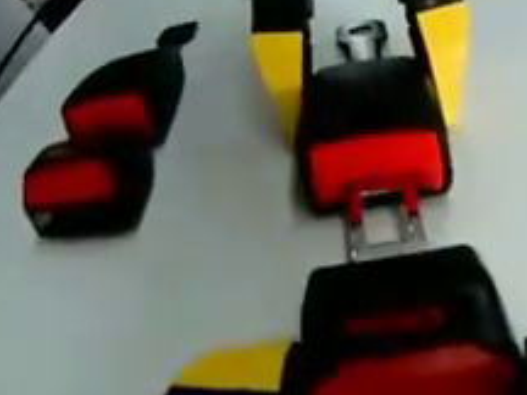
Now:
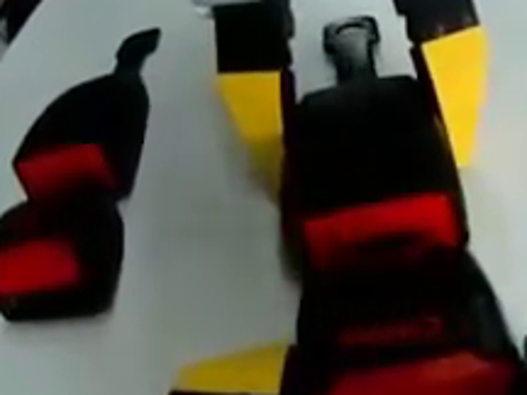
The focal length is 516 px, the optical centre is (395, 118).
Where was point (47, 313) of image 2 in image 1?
[78, 231]
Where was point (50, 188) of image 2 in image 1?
[91, 129]
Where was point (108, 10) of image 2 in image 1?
[148, 7]
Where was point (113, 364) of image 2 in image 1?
[132, 274]
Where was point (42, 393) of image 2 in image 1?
[62, 299]
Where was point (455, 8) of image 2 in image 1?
out of view
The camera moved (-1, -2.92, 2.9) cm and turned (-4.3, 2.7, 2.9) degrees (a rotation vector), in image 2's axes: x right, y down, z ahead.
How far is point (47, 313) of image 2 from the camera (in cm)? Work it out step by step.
Match in image 1: (78, 231)
Lens distortion: too large to triangulate
Estimated depth: about 13.6 cm
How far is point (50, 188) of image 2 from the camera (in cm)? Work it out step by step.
Match in image 1: (91, 129)
Lens distortion: too large to triangulate
Estimated depth: about 16.8 cm
